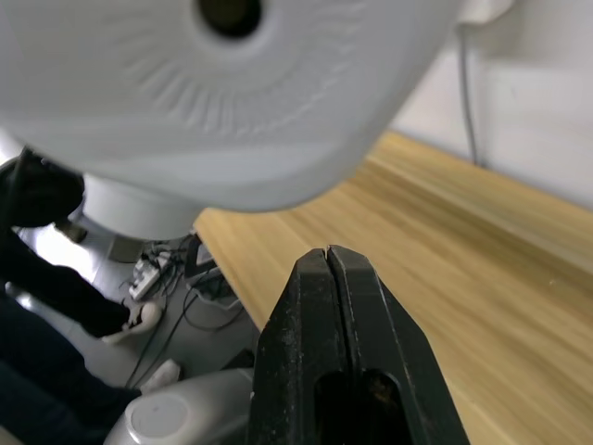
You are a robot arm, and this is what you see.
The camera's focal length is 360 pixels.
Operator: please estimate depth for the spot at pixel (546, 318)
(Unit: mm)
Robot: 280 mm
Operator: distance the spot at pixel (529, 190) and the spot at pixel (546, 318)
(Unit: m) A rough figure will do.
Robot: 0.14 m
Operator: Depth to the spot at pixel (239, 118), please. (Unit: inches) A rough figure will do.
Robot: 3 in
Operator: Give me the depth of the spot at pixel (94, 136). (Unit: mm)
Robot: 78 mm
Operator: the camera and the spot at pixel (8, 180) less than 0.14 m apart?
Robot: no
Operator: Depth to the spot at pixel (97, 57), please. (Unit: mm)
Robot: 70 mm
